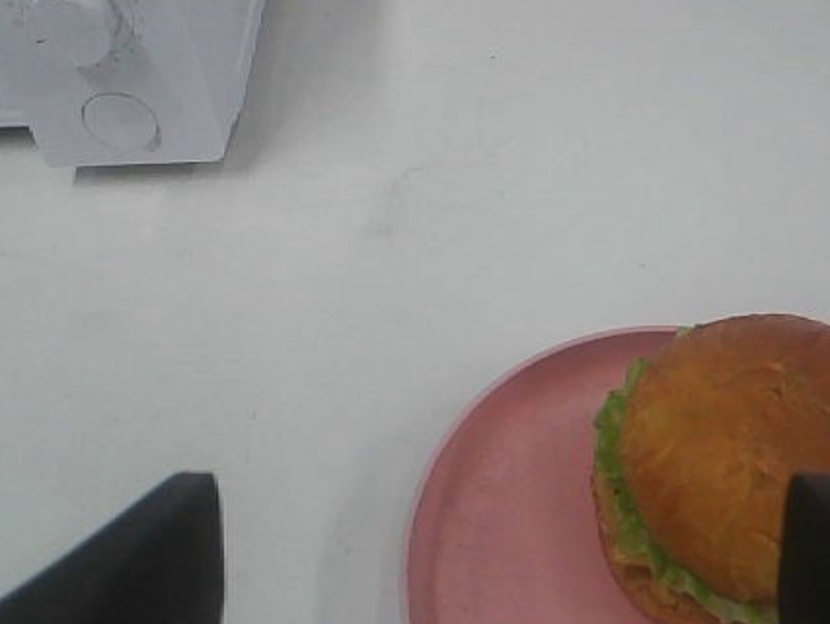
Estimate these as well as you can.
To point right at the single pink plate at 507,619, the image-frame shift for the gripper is down.
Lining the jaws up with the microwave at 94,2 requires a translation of 17.4 centimeters left and 3.5 centimeters up.
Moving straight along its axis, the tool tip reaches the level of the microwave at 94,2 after 35.1 centimeters.
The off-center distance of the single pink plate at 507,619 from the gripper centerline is 0.5 centimeters right.
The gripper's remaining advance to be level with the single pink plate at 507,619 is 19.0 centimeters.
